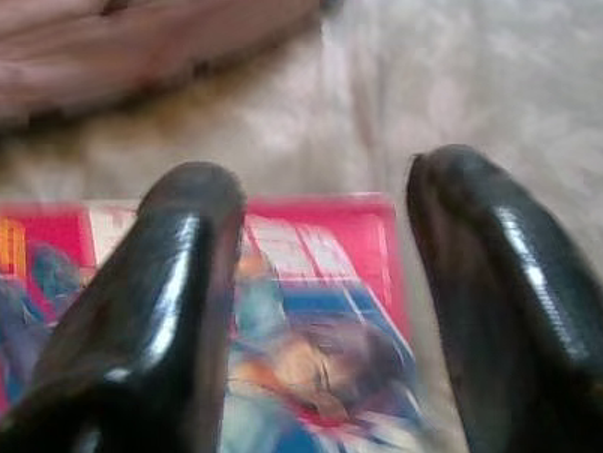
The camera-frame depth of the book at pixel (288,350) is 24 cm.
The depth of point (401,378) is 23 cm.
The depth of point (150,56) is 35 cm.
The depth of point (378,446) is 21 cm.
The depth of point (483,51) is 39 cm.
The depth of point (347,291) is 26 cm.
